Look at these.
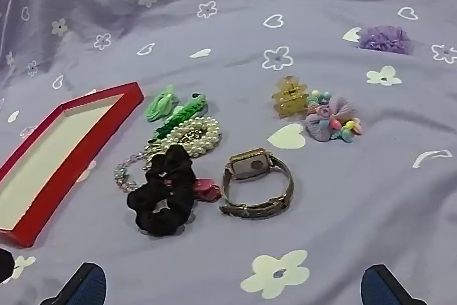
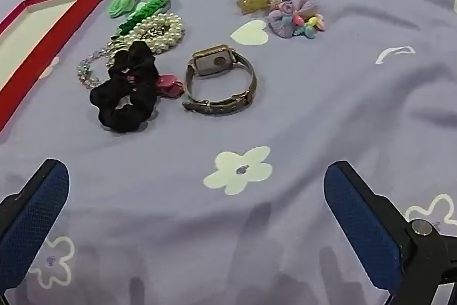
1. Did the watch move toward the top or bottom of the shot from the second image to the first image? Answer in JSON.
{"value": "bottom"}
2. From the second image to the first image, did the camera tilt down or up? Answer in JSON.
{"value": "up"}
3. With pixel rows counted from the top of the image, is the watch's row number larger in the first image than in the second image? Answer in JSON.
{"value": "yes"}
